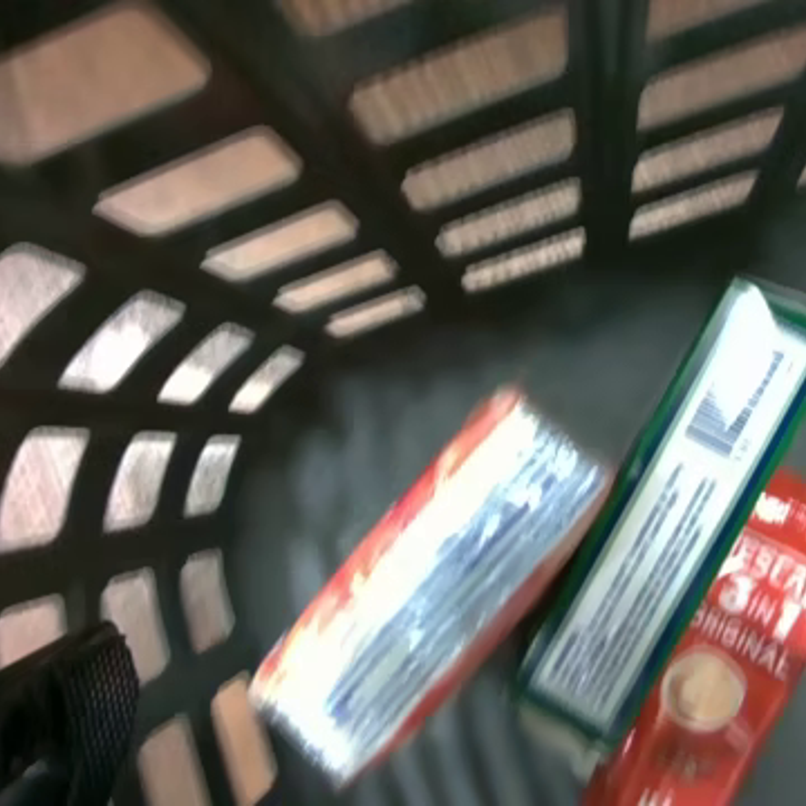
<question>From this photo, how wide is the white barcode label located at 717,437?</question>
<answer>1.7cm</answer>
